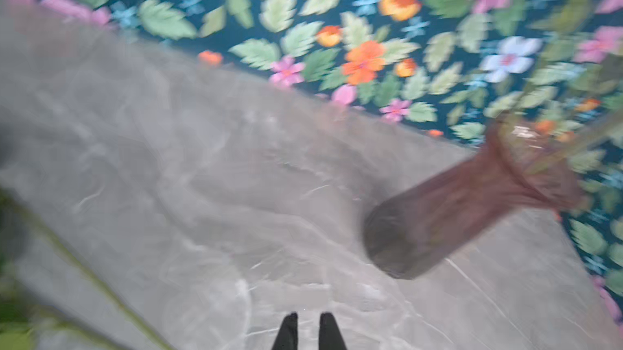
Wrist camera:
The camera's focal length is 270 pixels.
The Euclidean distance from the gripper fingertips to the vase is 24.6 centimetres.
